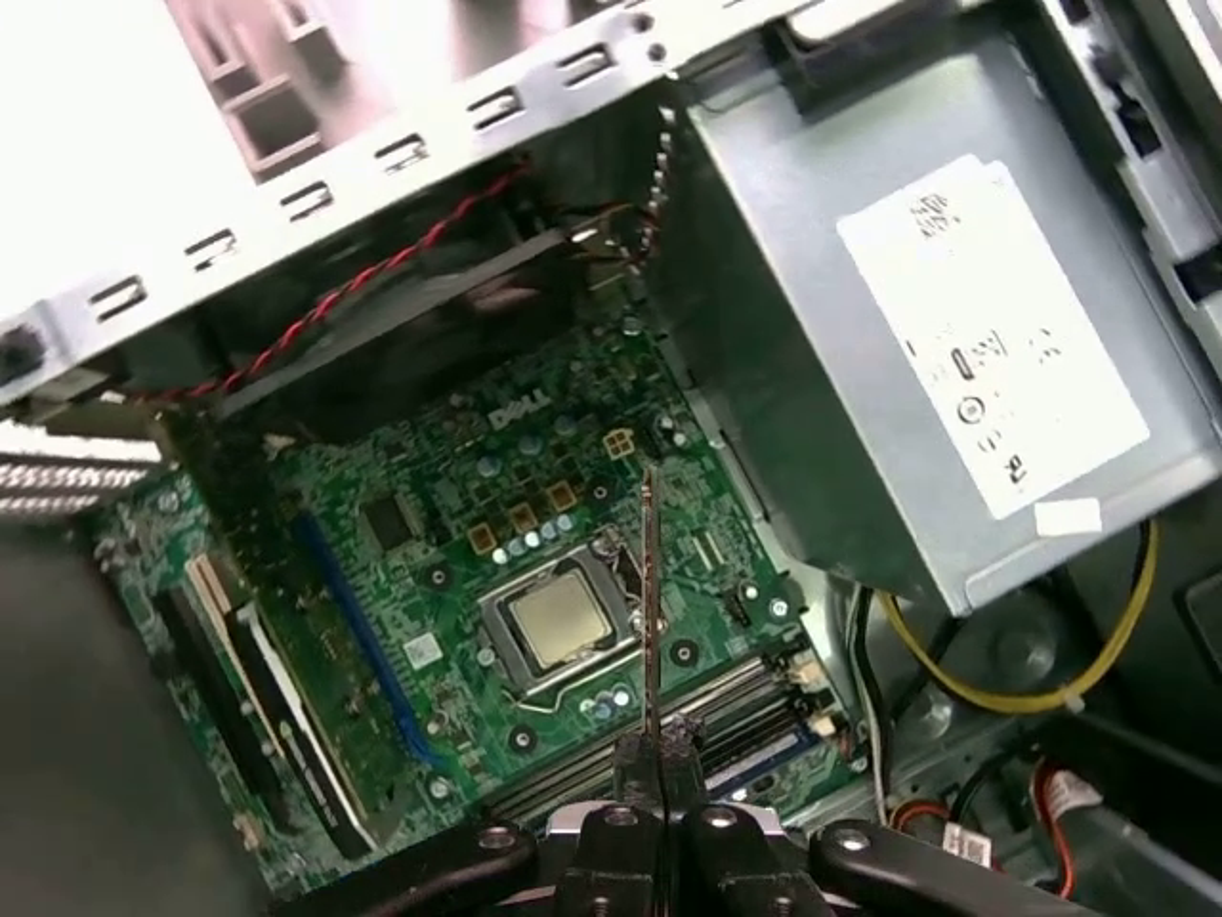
physical length of the white label at (993, 333) ... 7.8 centimetres
the white label at (993, 333) width (real) ... 4.3 centimetres
estimated 3D distance, the white logo at (514, 405) to the white label at (993, 333) ... 19.0 centimetres
measured distance the green motherboard at (449, 486) to the grey power supply at (804, 365) ... 17.4 centimetres
